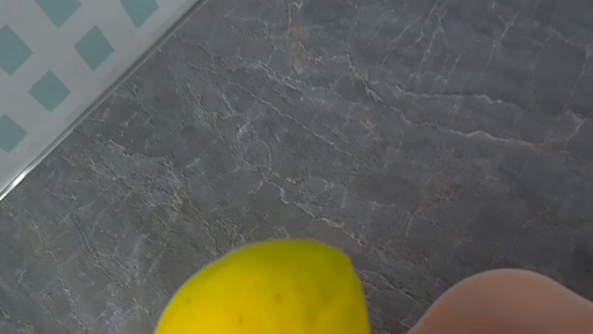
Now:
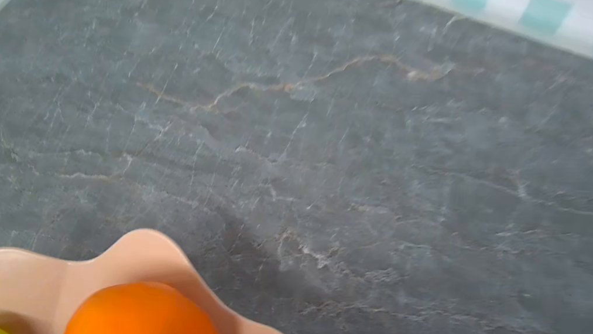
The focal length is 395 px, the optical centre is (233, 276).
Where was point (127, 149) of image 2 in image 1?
[573, 103]
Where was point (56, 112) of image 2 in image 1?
[436, 31]
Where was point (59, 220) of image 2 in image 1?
[449, 199]
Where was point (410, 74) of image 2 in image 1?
out of view
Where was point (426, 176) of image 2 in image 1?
out of view
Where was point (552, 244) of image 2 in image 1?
out of view
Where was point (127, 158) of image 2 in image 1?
[574, 119]
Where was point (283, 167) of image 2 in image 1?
out of view
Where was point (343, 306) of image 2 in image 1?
out of view
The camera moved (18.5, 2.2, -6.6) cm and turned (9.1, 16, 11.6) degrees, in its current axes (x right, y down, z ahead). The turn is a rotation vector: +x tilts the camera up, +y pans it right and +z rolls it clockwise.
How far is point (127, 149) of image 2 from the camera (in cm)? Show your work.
Match in image 1: (573, 103)
Lens distortion: small, but non-square pixels can throw off triangulation
Depth by eye ≈ 32.7 cm
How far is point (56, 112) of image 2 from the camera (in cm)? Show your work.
Match in image 1: (436, 31)
Lens distortion: small, but non-square pixels can throw off triangulation
Depth by eye ≈ 35.7 cm
